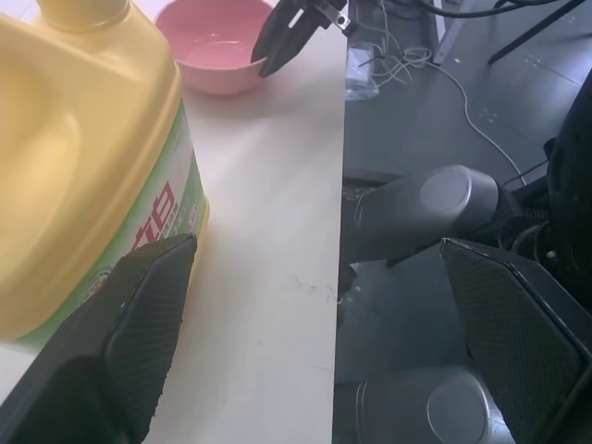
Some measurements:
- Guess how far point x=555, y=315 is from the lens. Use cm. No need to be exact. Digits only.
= 6
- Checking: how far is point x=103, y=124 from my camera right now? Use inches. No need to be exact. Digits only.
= 5
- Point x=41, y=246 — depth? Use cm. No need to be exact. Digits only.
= 11
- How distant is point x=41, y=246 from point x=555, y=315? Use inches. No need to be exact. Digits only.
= 5
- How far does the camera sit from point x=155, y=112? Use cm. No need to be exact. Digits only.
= 15
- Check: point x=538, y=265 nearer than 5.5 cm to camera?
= No
